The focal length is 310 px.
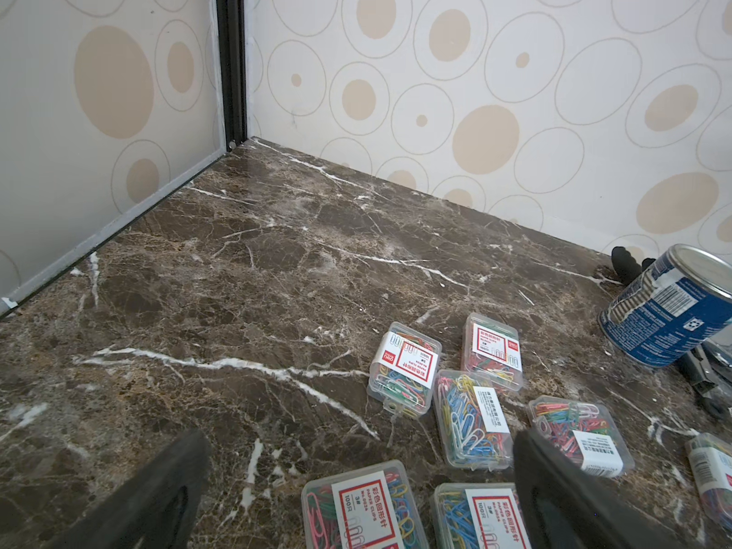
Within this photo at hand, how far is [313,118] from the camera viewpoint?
55.2cm

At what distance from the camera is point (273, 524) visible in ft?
0.623

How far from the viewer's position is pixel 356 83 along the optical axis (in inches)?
20.03

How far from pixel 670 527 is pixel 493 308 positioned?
8.57 inches

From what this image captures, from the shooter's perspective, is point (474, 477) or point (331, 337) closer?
point (474, 477)

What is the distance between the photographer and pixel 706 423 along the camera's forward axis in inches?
13.29

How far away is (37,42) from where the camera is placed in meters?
0.257

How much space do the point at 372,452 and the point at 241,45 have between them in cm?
57.9

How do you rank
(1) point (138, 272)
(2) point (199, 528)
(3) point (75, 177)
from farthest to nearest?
1. (3) point (75, 177)
2. (1) point (138, 272)
3. (2) point (199, 528)

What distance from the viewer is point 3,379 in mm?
205

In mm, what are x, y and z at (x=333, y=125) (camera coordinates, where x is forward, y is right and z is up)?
(553, -59, 253)

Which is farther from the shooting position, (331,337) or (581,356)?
(581,356)

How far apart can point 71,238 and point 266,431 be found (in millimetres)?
318

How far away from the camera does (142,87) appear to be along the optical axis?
1.222 ft

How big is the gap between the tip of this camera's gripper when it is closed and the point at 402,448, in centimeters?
17.0

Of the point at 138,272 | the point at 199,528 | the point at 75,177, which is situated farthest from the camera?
the point at 75,177

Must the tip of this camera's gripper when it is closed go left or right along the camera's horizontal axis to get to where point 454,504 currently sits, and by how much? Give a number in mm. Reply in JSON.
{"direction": "right", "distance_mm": 61}

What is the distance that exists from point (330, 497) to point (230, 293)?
0.194 meters

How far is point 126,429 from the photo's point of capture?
0.668 ft

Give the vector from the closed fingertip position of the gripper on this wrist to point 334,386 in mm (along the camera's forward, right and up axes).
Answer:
(168, -25, -40)

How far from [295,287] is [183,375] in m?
0.128

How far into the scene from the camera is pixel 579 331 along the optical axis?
1.286 ft

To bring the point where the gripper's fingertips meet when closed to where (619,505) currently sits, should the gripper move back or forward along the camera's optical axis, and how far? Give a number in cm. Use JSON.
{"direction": "back", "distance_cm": 2.8}

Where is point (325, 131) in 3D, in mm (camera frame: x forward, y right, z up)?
(562, -76, 247)

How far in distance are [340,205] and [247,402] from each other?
29.9 cm

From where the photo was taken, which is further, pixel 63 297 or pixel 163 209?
pixel 163 209

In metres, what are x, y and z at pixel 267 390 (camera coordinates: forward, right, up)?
(0.246, -0.080, -0.087)
